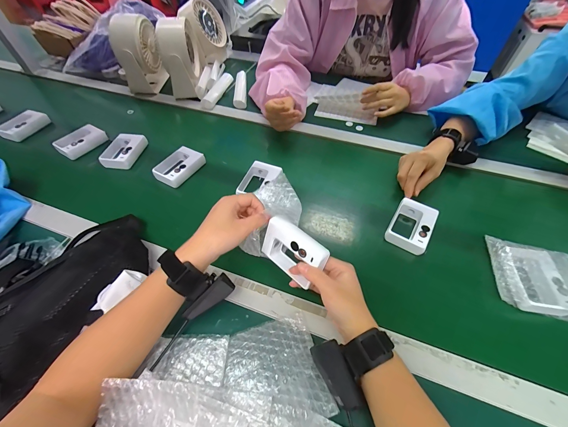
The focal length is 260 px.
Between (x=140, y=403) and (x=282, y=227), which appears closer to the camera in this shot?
(x=140, y=403)

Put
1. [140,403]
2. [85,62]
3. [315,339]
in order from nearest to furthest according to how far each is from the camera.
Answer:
1. [140,403]
2. [315,339]
3. [85,62]

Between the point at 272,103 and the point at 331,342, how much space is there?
1.568ft

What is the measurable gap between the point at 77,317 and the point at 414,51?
0.958 meters

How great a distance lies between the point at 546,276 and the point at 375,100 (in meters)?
0.468

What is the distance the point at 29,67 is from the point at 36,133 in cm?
37.9

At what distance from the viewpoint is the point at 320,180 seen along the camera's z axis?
976 mm

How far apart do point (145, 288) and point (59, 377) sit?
0.110 meters

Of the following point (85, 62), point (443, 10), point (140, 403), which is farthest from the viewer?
point (85, 62)

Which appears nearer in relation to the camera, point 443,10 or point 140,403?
point 140,403

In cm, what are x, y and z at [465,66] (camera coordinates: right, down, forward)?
(47.4, -38.3, 66.9)

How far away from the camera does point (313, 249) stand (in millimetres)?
333

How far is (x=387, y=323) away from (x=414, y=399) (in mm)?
219

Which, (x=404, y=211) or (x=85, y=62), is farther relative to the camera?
(x=85, y=62)

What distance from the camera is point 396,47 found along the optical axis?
0.708 meters

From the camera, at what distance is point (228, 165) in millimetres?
596

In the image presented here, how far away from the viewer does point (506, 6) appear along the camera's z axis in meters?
1.552

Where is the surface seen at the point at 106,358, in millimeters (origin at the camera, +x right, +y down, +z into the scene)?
(-195, 159, 282)

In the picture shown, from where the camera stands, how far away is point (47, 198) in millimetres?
560

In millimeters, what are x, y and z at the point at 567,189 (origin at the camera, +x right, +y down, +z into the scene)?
(570, -49, 516)

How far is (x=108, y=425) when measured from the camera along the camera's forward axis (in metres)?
0.259

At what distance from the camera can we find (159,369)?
322 millimetres

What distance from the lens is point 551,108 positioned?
637mm
